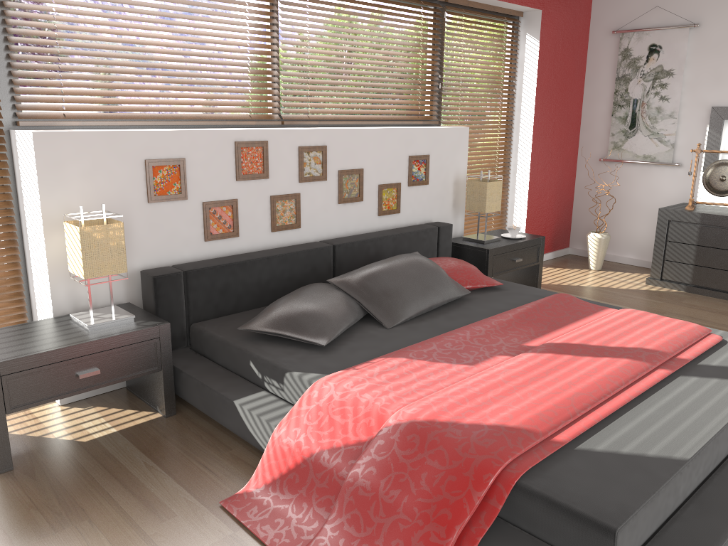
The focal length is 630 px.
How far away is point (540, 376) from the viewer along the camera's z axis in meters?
2.32

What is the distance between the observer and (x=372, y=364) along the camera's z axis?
2.45 m

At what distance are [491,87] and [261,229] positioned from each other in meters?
2.57

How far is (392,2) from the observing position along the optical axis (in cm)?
415

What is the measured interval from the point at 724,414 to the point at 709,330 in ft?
2.80

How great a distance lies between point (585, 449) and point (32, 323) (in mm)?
2196

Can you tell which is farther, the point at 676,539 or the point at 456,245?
the point at 456,245

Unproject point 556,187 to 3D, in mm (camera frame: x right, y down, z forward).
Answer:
(1734, -772, 5684)

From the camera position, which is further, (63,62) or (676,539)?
(63,62)

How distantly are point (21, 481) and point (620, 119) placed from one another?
17.0ft

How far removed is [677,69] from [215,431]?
4.62 meters

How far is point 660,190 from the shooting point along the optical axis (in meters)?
5.36

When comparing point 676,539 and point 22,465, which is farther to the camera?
point 22,465

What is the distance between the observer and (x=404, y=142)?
407cm

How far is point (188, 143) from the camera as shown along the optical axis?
3038 millimetres

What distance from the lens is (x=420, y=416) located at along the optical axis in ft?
6.57

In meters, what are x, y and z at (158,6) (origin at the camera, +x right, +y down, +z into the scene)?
(-1.01, -1.31, 3.09)

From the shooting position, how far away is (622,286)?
193 inches

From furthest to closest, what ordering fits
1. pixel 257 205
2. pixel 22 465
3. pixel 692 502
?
pixel 257 205 → pixel 22 465 → pixel 692 502

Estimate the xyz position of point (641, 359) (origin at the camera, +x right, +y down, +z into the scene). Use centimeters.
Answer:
(110, 34, 249)

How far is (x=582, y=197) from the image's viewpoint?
5.88m

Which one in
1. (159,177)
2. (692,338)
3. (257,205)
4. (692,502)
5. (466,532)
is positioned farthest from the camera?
(257,205)

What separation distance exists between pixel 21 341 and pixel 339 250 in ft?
5.61
